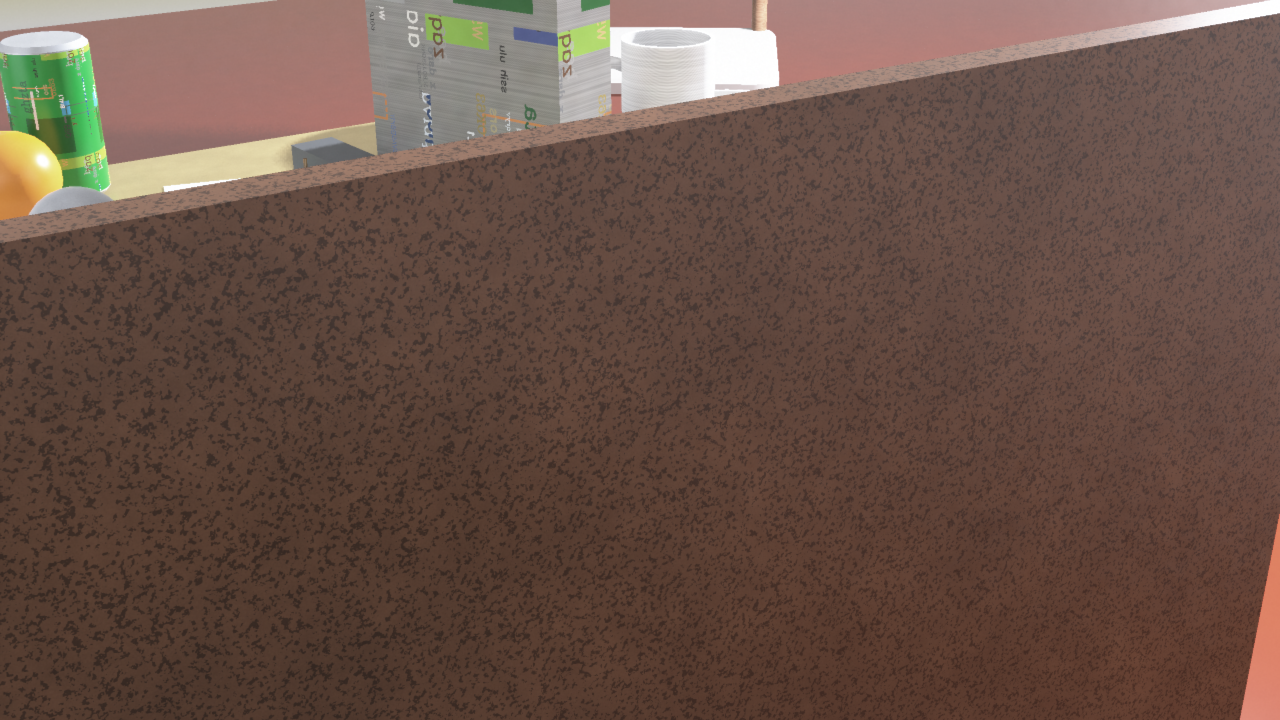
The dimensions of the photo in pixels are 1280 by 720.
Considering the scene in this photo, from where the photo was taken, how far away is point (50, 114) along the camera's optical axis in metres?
1.127

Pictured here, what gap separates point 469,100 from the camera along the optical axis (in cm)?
110.3

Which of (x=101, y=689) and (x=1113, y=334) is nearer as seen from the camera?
(x=101, y=689)

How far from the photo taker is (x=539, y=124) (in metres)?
1.070

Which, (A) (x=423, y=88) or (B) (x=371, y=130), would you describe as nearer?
(A) (x=423, y=88)

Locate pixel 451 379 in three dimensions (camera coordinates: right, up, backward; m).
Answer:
(-0.062, -0.006, -0.493)

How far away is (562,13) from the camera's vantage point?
1.031 meters

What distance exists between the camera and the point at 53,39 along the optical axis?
113.4cm

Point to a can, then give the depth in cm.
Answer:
[56,101], 112.5 cm

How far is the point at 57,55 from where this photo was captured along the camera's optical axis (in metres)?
1.114

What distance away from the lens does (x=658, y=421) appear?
0.549 metres

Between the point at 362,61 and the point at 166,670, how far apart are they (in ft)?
14.194

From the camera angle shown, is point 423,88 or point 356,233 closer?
point 356,233

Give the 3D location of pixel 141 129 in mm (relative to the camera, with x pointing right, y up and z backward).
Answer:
(-1305, 603, -3911)

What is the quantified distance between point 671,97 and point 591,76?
3.79 inches

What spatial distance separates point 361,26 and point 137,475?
4.869 m

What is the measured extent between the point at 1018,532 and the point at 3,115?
3.927 meters

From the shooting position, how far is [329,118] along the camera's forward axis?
157.46 inches
